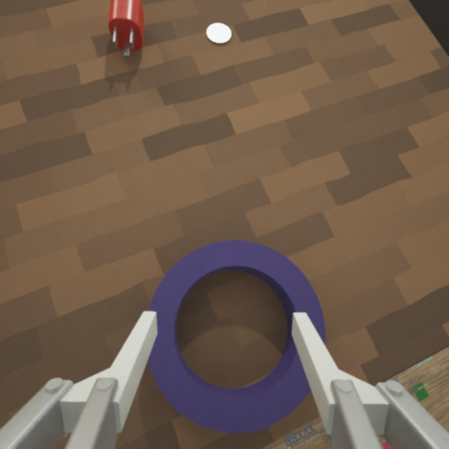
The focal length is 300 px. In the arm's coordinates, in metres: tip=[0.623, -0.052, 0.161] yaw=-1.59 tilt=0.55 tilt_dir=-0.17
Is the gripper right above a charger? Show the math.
Charger: pixel (127, 25)
Spot straight below the gripper: (214, 319)
Offset right in the image ≈ -0.073 m
Offset up in the image ≈ 0.220 m
Image right, in the arm's axes = (cos(yaw), sin(yaw)) = (cos(-1.59), sin(-1.59)) = (-0.019, -1.000)
Image up, in the arm's axes = (-sin(yaw), cos(yaw)) = (1.000, -0.019)
Move = offset right × image right + offset up × image up = -0.073 × (-0.019, -1.000) + 0.220 × (1.000, -0.019) = (0.221, 0.069) m
Goal = tip + move = (0.623, -0.052) + (0.221, 0.069) = (0.844, 0.017) m
Length of the move = √(0.221² + 0.069²) = 0.232 m
Lined up (within 0.02 m)? 0.232 ≥ 0.02, so no
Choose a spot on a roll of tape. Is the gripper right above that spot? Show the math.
Roll of tape: pixel (256, 397)
Spot straight below the gripper: (214, 319)
Offset right in the image ≈ 0.023 m
Offset up in the image ≈ -0.042 m
Image right, in the arm's axes = (cos(yaw), sin(yaw)) = (cos(-1.59), sin(-1.59)) = (-0.019, -1.000)
Image up, in the arm's axes = (-sin(yaw), cos(yaw)) = (1.000, -0.019)
Move = offset right × image right + offset up × image up = 0.023 × (-0.019, -1.000) + (-0.042) × (1.000, -0.019) = (-0.042, -0.022) m
Goal = tip + move = (0.623, -0.052) + (-0.042, -0.022) = (0.581, -0.074) m
Length of the move = √((-0.042)² + (-0.022)²) = 0.047 m
Lined up (within 0.02 m)? 0.047 ≥ 0.02, so no
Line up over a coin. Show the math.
Coin: pixel (219, 34)
Spot straight below the gripper: (214, 319)
Offset right in the image ≈ 0.000 m
Offset up in the image ≈ 0.245 m
Image right, in the arm's axes = (cos(yaw), sin(yaw)) = (cos(-1.59), sin(-1.59)) = (-0.019, -1.000)
Image up, in the arm's axes = (-sin(yaw), cos(yaw)) = (1.000, -0.019)
Move = offset right × image right + offset up × image up = 0.000 × (-0.019, -1.000) + 0.245 × (1.000, -0.019) = (0.245, -0.005) m
Goal = tip + move = (0.623, -0.052) + (0.245, -0.005) = (0.868, -0.057) m
Length of the move = √(0.245² + (-0.005)²) = 0.245 m
Already lined up (within 0.02 m)? 0.245 ≥ 0.02, so no
